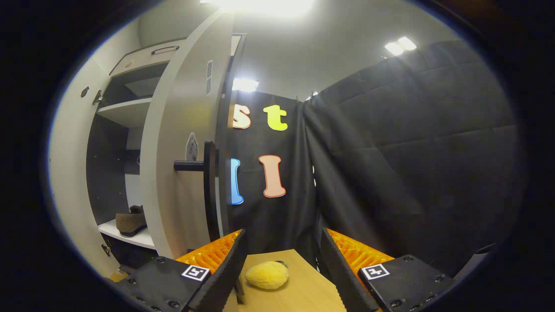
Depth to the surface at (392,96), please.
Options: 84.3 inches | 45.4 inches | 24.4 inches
24.4 inches
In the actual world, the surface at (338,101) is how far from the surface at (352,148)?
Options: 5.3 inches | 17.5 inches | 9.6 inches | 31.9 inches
17.5 inches
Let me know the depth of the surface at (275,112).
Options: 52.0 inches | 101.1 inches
52.0 inches
